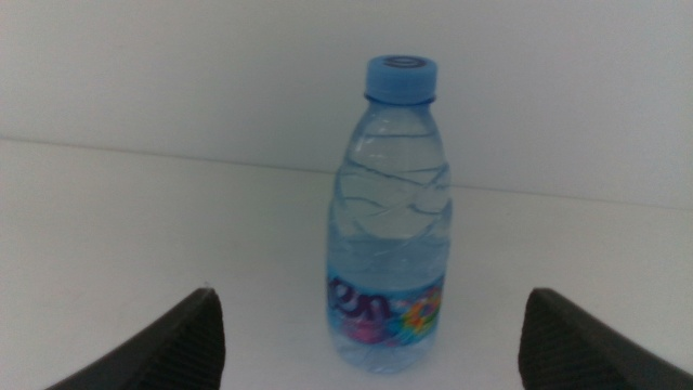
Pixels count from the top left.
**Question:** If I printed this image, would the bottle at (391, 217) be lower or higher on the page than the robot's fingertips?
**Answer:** Higher.

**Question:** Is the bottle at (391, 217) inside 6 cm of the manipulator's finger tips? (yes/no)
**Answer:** No.

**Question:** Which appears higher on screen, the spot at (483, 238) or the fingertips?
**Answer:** The spot at (483, 238).

